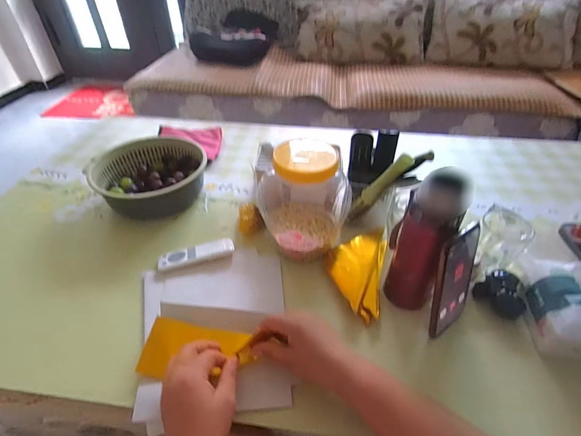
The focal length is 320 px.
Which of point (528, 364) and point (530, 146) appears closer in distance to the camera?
point (528, 364)

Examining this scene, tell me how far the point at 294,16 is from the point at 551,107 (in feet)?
4.148

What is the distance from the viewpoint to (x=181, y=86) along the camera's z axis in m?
1.360

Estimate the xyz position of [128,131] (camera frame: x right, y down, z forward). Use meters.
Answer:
(-0.453, -0.243, 0.903)

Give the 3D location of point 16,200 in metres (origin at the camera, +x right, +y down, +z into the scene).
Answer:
(-0.570, -0.036, 0.672)

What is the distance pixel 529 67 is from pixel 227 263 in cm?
166.4

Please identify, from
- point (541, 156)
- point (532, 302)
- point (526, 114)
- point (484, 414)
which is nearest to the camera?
point (484, 414)

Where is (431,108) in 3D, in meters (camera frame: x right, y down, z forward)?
(0.572, -0.446, 1.309)

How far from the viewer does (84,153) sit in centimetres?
79.2

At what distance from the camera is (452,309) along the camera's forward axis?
450 millimetres

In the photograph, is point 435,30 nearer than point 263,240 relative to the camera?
No

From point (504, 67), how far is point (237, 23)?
138.9 cm

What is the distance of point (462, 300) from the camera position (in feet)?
1.513

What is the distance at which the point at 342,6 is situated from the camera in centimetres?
163.2

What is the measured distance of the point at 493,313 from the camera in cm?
48.9

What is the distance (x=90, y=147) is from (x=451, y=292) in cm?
86.6

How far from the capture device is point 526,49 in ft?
4.788

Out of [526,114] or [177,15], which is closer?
[526,114]

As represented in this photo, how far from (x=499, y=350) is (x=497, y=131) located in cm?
109.5

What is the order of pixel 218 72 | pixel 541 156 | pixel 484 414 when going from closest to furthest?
pixel 484 414, pixel 541 156, pixel 218 72

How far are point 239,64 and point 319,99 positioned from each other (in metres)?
0.474

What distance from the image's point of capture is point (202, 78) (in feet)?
4.491

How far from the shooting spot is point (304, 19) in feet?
5.389
